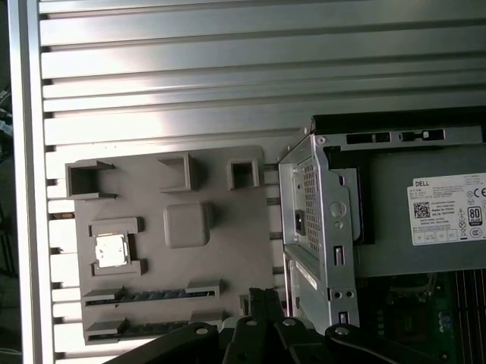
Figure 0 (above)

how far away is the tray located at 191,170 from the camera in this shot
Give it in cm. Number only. 31.1
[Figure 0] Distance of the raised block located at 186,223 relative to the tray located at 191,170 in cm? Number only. 11.8
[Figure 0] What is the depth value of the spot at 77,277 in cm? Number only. 34.5
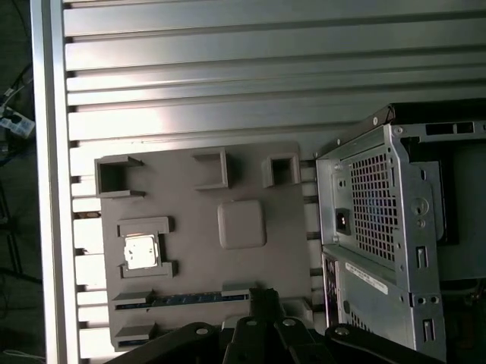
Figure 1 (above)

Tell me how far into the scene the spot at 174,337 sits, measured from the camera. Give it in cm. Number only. 9.8
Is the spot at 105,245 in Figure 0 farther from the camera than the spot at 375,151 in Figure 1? Yes.
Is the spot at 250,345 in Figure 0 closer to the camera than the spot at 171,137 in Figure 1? Yes.
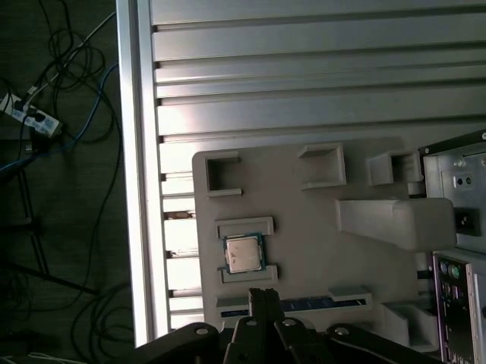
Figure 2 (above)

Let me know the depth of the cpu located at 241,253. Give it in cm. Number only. 28.8
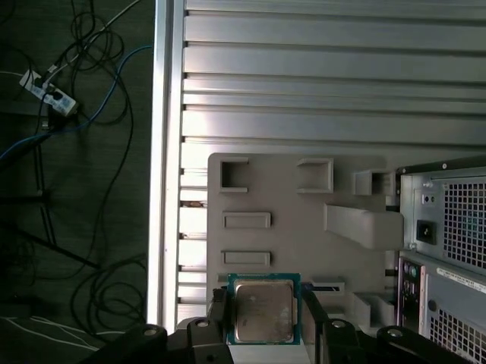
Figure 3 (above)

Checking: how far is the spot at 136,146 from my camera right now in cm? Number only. 121.8
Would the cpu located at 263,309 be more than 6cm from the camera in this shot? Yes.
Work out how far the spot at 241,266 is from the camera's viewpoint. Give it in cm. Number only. 35.6
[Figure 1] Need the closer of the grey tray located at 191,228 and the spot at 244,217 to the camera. spot at 244,217
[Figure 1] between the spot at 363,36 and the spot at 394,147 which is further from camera spot at 363,36
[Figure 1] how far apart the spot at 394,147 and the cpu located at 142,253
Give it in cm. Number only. 25.4
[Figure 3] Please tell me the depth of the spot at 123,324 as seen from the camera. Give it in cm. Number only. 121.8
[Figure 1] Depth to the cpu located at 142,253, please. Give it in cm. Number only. 30.9
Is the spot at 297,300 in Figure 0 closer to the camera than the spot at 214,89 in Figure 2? Yes.
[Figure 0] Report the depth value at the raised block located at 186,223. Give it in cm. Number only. 20.2
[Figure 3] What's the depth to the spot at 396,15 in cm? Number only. 37.6
